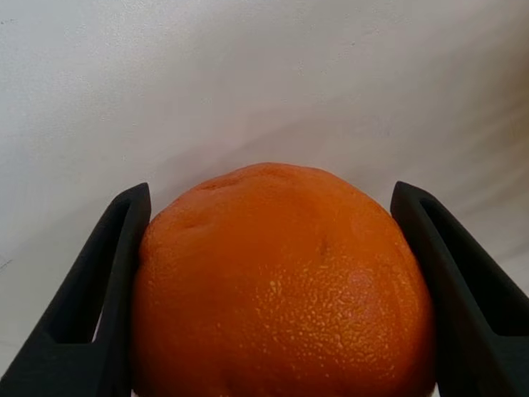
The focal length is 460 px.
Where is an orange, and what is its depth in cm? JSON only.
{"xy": [282, 313], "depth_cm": 7.9}
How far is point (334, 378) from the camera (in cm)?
7.7
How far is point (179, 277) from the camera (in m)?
0.087
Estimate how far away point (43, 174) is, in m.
0.158
